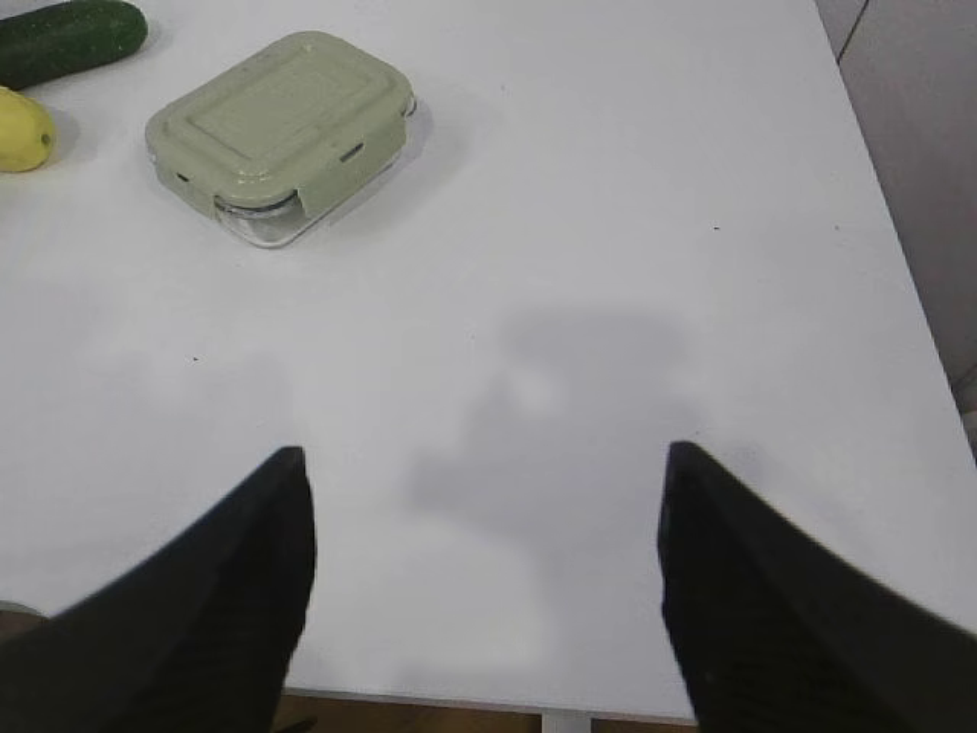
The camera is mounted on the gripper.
To center the lemon on the gripper's axis, what sideways and vertical motion is required?
Options: left 26.2 centimetres; up 0.6 centimetres | right 26.2 centimetres; up 0.6 centimetres
Answer: left 26.2 centimetres; up 0.6 centimetres
